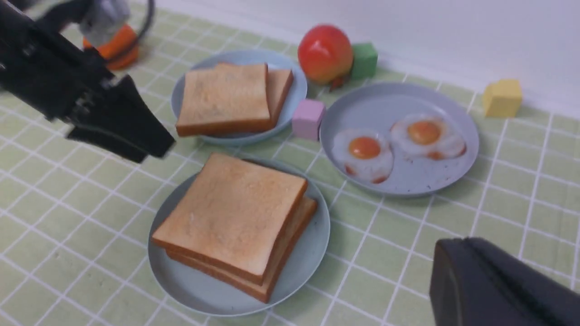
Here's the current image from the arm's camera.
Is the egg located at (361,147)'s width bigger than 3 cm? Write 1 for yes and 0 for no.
1
